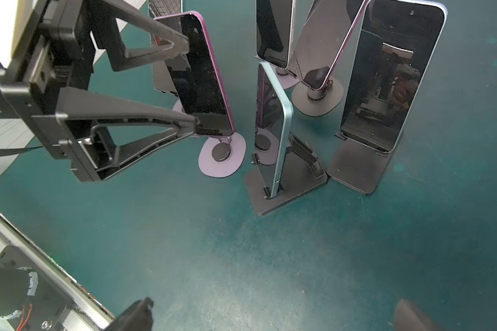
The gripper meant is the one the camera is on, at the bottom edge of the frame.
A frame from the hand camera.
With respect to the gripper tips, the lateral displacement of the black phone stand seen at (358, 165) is 12.2 centimetres right.
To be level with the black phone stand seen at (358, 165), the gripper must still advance 25.2 centimetres.
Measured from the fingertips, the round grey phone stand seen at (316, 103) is 36.6 centimetres away.
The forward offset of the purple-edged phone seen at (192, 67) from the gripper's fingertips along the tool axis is 26.2 centimetres.
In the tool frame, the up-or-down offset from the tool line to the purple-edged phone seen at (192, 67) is 5.7 centimetres up.
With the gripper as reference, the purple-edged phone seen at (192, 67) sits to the left.
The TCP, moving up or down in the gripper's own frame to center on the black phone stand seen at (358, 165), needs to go 6.2 centimetres down.
